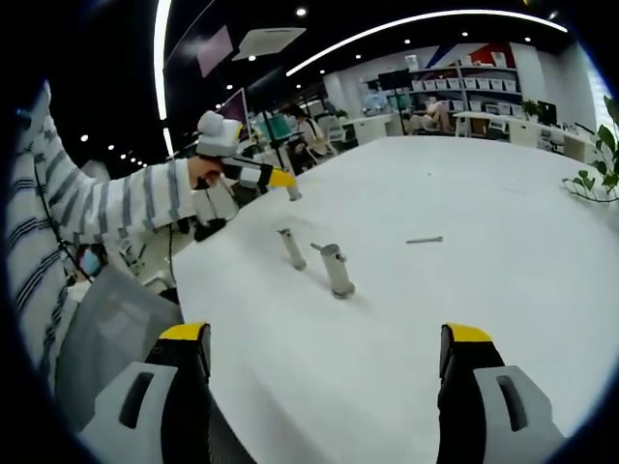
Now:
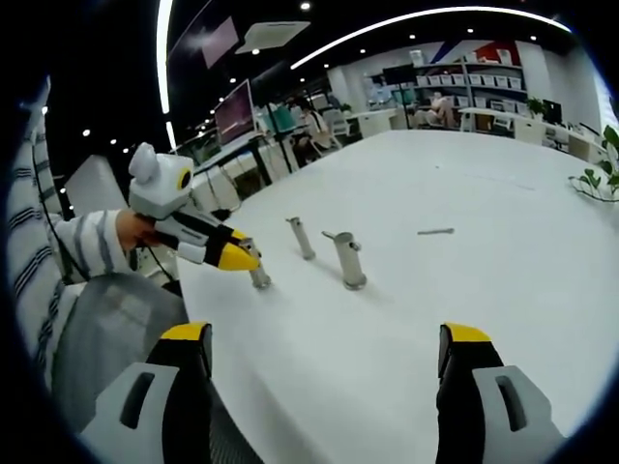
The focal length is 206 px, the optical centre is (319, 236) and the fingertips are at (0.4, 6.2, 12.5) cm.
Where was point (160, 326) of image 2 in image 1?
[158, 331]
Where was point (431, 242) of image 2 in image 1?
[420, 250]
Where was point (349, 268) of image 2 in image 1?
[337, 278]
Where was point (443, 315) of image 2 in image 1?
[436, 320]
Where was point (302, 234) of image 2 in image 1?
[292, 245]
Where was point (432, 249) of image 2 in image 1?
[420, 257]
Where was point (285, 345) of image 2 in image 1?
[277, 350]
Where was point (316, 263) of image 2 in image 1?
[306, 272]
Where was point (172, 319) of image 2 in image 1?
[170, 323]
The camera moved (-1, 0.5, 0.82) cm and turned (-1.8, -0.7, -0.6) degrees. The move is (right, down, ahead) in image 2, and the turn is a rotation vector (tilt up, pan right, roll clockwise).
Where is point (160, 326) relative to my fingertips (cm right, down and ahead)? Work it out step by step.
Same point in image 1: (158, 331)
Lens distortion: too large to triangulate
Estimated depth ≈ 20.5 cm
Right of the camera ≈ -22.8 cm
Down from the camera ≈ 12.8 cm
Offset = (right, down, depth) - fingertips = (-22.8, 12.8, 20.5) - (0.4, 6.2, 12.5) = (-23.2, 6.6, 8.0) cm
If I closed now, would that point be between the fingertips? no
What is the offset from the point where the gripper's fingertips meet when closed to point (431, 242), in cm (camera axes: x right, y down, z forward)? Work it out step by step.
Same point in image 1: (420, 250)
Lens distortion: too large to triangulate
Estimated depth ≈ 23.9 cm
Right of the camera ≈ 14.6 cm
Down from the camera ≈ 0.7 cm
Offset = (right, down, depth) - fingertips = (14.6, 0.7, 23.9) - (0.4, 6.2, 12.5) = (14.2, -5.5, 11.4) cm
If I closed now, would that point be between the fingertips? no
